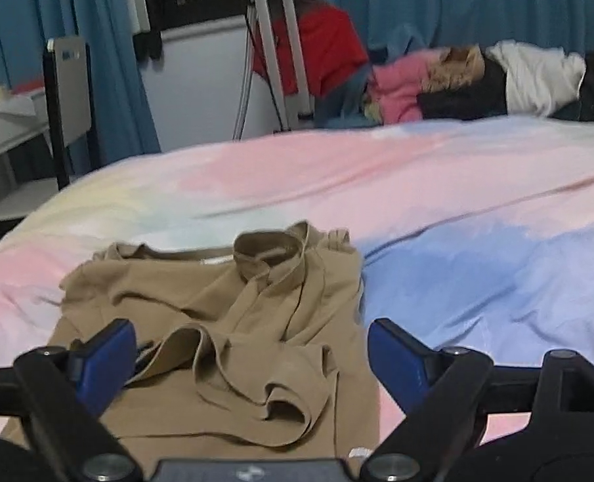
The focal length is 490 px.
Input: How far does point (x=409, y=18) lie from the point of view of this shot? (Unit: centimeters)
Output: 155.4 centimeters
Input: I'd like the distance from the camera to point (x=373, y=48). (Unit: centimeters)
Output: 155.0 centimeters
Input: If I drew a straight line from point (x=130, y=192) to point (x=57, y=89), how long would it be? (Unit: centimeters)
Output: 86.3 centimeters
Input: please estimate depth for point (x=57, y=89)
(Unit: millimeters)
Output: 1285 millimeters
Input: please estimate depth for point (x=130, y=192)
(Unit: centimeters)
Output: 67.1 centimeters
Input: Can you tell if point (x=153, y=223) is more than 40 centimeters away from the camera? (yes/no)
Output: yes
